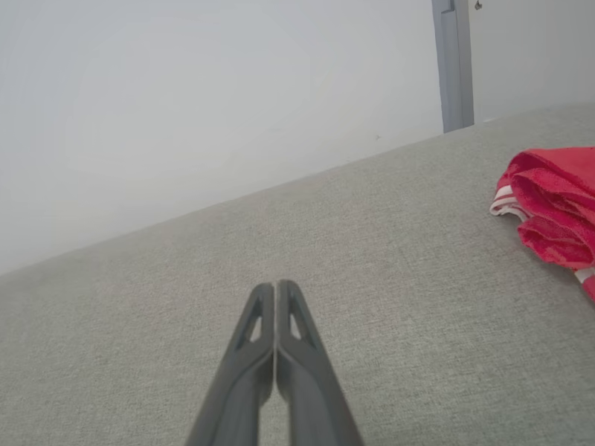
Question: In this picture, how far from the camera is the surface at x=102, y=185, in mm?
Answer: Approx. 631 mm

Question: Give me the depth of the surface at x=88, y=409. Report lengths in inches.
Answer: Approx. 9.3 in

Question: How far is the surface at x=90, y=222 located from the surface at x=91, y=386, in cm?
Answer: Approx. 49.8 cm

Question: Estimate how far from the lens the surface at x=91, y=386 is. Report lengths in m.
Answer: Approx. 0.251 m

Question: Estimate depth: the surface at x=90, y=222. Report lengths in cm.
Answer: Approx. 66.6 cm

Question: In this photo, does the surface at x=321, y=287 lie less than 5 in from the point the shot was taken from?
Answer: No

